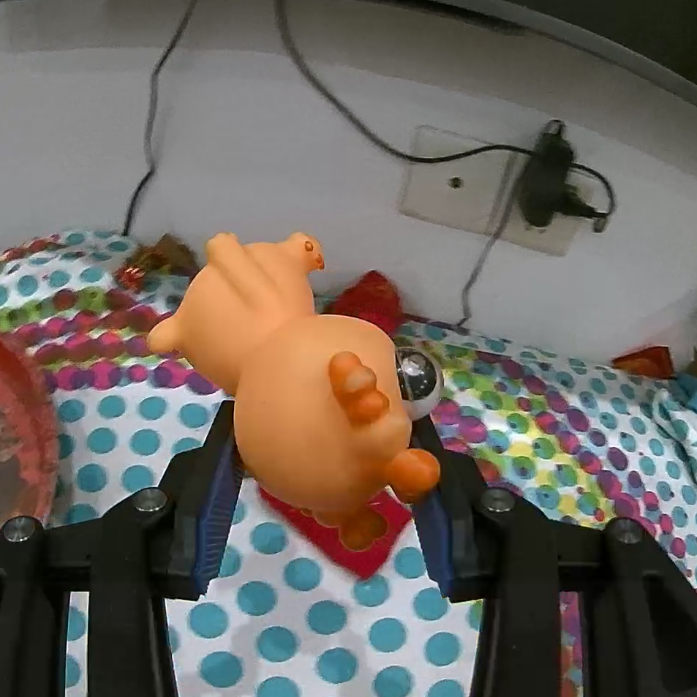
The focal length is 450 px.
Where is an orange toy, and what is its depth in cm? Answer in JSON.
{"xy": [322, 422], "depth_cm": 8.8}
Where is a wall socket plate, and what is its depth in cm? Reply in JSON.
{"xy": [456, 194], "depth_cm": 38.7}
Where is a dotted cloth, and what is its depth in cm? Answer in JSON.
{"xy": [293, 656], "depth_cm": 20.6}
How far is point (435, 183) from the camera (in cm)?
38.6
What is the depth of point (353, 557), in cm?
25.7
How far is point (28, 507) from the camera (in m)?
0.24
